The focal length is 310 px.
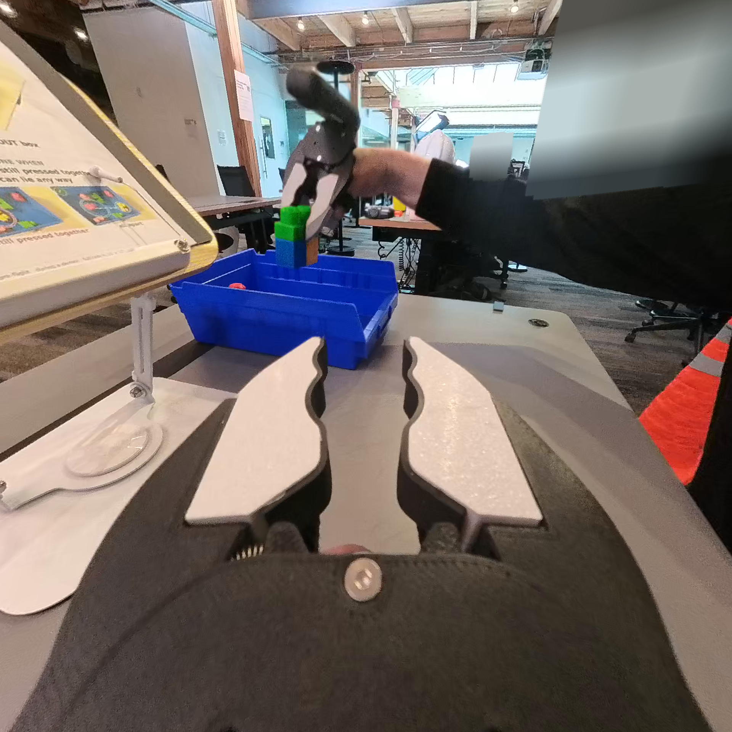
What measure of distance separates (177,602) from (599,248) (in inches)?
19.08

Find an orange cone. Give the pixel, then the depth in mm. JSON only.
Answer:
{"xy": [689, 416], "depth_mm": 1161}

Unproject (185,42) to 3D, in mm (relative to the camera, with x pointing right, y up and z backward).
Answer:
(-2845, 5093, -4841)

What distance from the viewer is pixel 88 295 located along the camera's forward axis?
20.8 centimetres

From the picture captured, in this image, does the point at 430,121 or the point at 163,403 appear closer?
the point at 163,403

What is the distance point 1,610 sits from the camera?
0.615ft

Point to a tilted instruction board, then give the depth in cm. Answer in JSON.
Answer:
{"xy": [79, 190], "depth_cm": 24.1}

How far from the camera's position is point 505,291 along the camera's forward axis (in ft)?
10.110

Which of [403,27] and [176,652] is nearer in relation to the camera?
[176,652]

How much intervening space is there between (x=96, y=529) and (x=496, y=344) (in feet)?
1.696

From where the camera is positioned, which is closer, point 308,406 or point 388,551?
point 308,406

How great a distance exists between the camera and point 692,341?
2.201 metres

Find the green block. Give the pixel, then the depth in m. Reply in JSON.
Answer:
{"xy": [292, 219], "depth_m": 0.410}

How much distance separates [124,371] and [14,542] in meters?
0.236

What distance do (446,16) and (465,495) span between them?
7513 mm

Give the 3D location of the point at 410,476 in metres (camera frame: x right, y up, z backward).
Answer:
(0.010, -0.025, -0.070)

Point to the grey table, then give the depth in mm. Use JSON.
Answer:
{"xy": [495, 356], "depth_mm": 466}

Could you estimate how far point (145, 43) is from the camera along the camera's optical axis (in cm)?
493.3

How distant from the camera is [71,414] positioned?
0.342m

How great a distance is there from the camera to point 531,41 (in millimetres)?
4892

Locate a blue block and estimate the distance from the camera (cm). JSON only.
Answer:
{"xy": [288, 253], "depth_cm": 42.4}

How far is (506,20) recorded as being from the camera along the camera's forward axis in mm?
4941

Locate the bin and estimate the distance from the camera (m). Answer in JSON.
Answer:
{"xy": [277, 317], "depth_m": 0.404}
